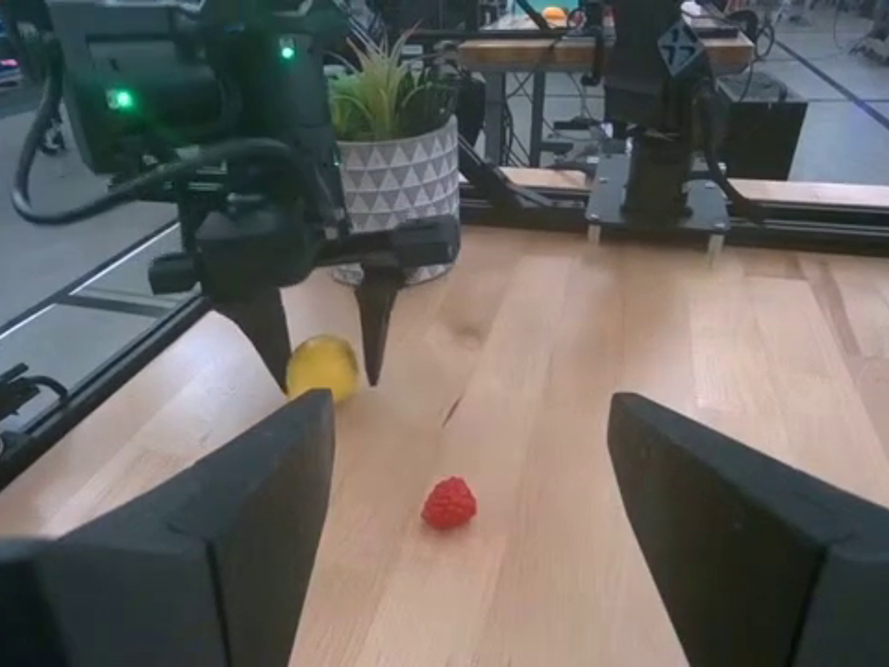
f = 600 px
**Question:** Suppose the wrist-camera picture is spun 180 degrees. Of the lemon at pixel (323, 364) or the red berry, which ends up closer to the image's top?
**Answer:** The red berry

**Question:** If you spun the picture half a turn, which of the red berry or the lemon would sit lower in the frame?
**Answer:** The lemon

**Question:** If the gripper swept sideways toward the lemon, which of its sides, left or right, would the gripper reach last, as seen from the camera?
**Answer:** Left

